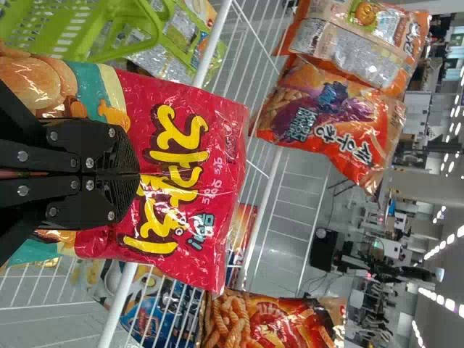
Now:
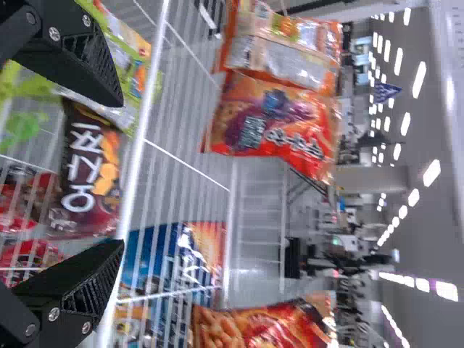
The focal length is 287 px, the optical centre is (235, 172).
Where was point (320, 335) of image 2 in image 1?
[327, 340]
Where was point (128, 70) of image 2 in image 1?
[192, 41]
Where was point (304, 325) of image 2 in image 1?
[313, 327]
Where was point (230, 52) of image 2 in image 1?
[297, 35]
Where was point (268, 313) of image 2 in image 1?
[279, 305]
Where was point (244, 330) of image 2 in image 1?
[252, 315]
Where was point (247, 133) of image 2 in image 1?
[296, 124]
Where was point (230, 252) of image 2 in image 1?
[257, 236]
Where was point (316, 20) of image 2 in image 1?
[401, 9]
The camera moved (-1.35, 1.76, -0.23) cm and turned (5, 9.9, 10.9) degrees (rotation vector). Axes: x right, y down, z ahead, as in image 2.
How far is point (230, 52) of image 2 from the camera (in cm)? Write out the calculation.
Match in image 1: (297, 35)
Lens distortion: small
Without the rotation = (297, 35) rotated by (-5, -9.9, -10.9) degrees = (222, 62)
Parallax in y = 62 - 52 = 10 px
Pixels from centre = 62 - 172 = -110 px
Depth = (focal length * move down - pixels from centre * move ahead) / parallax = (287 * 1.76 - (-110) * (-0.23)) / 10 = (505.12 - 25.3) / 10 = 479.82 / 10 = 48.0 cm
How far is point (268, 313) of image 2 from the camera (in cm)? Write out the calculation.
Match in image 1: (279, 305)
Lens distortion: small
Without the rotation = (279, 305) rotated by (-5, -9.9, -10.9) degrees = (257, 327)
Parallax in y = 327 - 313 = 14 px
Pixels from centre = 327 - 172 = 155 px
Depth = (focal length * move down - pixels from centre * move ahead) / parallax = (287 * 1.76 - 155 * (-0.23)) / 14 = (505.12 - (-35.65)) / 14 = 540.77 / 14 = 38.6 cm
